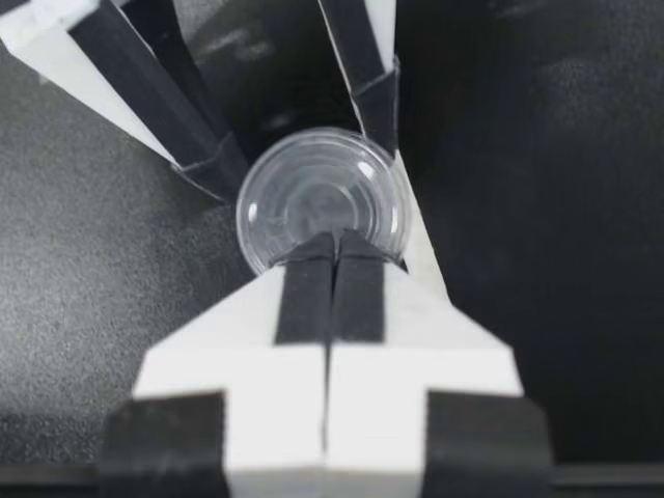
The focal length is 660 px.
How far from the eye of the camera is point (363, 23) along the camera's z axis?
0.496 ft

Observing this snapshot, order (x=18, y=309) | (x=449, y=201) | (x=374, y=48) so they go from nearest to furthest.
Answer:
(x=374, y=48) → (x=449, y=201) → (x=18, y=309)

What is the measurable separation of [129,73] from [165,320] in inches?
3.91

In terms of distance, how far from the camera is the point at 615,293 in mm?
178

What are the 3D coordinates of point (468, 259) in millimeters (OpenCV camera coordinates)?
(40, 0, 192)

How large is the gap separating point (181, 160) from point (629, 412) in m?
0.13

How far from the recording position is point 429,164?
0.659ft

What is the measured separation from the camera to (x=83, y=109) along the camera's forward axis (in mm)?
249

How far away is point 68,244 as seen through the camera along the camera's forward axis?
240 mm

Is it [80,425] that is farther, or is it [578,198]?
[80,425]

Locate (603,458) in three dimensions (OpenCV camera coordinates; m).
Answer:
(0.071, 0.052, 0.172)

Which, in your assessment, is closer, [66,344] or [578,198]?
[578,198]

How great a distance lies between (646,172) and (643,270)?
0.089 ft

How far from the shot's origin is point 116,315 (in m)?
0.23

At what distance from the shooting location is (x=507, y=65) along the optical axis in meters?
0.20

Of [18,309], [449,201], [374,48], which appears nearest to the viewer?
[374,48]

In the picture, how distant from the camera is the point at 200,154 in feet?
0.55

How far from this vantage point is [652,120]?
0.597ft

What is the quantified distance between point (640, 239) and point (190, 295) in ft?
0.45

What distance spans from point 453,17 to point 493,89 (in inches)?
1.11

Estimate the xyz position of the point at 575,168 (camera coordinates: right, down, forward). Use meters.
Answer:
(0.070, -0.026, 0.187)

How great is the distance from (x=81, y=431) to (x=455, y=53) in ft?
0.57

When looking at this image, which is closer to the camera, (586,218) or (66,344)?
(586,218)
